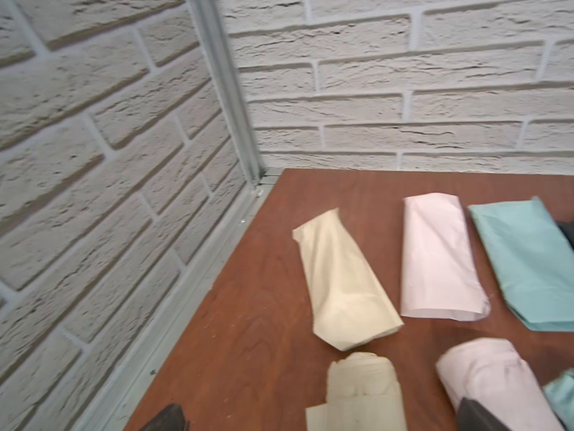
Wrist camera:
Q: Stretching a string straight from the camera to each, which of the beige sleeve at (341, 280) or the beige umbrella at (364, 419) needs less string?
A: The beige umbrella
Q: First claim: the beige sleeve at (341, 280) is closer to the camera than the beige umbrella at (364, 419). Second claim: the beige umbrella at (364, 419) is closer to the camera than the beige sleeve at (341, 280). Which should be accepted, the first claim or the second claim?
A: The second claim
